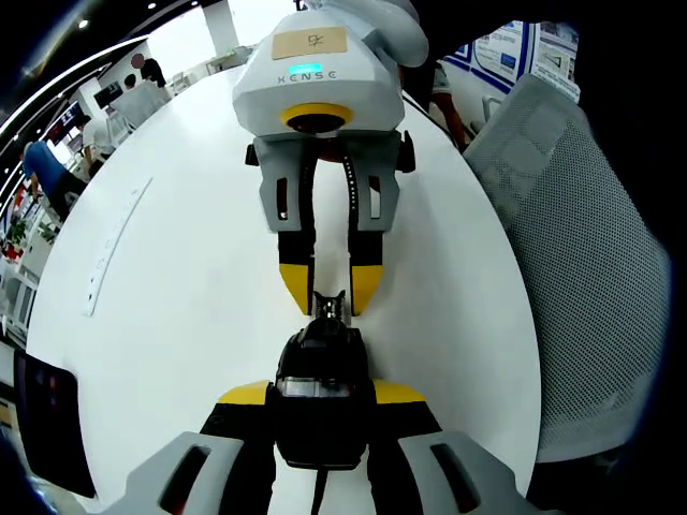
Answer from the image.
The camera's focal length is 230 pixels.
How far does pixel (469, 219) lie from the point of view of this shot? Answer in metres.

Approximately 0.223 m

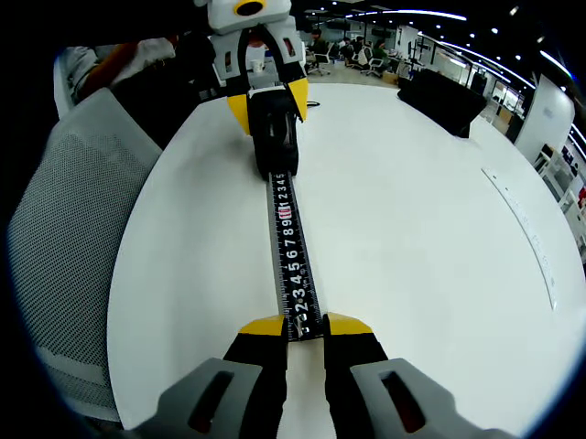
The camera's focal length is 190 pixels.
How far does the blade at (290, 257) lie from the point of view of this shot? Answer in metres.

Approximately 0.142 m

